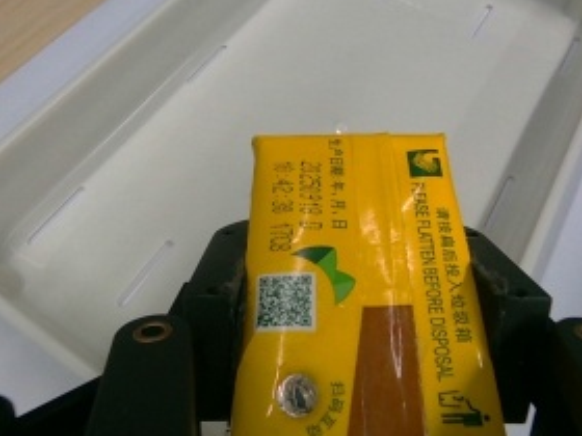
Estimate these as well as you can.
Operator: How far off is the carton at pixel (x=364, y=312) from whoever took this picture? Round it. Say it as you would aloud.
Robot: three inches
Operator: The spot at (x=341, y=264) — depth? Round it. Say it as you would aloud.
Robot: three inches
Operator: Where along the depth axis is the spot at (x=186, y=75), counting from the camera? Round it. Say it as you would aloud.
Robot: ten inches
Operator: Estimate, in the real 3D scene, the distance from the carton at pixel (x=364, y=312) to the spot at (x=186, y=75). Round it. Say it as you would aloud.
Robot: nine inches
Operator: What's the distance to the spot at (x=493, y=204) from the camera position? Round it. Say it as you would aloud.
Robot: eight inches
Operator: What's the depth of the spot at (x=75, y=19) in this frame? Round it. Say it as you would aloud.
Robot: thirteen inches
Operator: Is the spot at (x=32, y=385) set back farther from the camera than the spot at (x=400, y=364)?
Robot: yes
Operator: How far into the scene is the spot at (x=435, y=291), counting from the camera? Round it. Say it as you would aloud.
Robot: three inches
